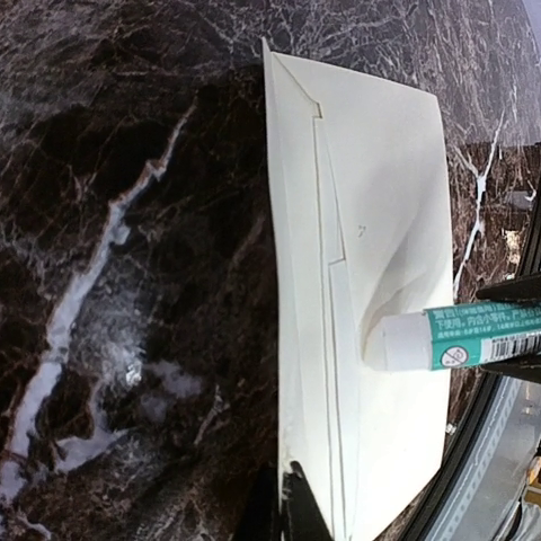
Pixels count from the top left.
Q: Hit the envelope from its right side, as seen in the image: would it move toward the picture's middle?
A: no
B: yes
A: B
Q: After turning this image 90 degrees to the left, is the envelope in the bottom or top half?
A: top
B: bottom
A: A
